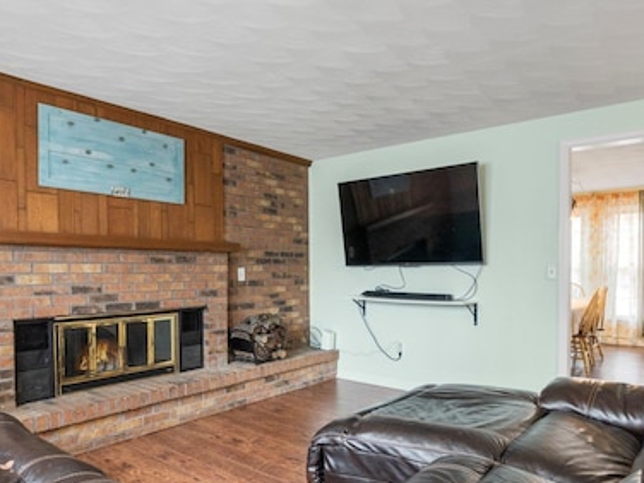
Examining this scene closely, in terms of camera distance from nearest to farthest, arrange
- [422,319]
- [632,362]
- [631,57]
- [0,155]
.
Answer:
[631,57]
[0,155]
[422,319]
[632,362]

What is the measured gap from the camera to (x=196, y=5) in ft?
7.41

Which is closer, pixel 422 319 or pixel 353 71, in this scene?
pixel 353 71

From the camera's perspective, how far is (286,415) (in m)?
3.49

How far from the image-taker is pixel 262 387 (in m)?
3.94

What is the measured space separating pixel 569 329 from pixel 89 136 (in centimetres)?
377

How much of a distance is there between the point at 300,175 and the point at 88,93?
2192 mm

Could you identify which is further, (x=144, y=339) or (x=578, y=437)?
(x=144, y=339)

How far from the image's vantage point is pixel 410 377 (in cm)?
428

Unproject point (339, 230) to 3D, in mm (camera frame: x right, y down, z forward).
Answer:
(213, -96, 4875)

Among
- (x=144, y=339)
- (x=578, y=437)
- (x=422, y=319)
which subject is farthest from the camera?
(x=422, y=319)

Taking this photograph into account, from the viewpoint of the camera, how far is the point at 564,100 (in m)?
3.21

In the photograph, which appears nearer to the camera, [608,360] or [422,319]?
[422,319]

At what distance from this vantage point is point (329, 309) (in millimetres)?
4946

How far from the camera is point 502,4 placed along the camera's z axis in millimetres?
2148

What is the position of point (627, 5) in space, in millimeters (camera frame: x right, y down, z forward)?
(1408, -1069, 2104)

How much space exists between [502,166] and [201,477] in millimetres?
3165

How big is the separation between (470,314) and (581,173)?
2604mm

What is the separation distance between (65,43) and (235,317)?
252 cm

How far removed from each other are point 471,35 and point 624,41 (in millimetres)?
820

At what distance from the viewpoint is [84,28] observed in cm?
248

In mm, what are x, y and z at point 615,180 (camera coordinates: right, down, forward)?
(3757, -761, 5658)

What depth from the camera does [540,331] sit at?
3499mm
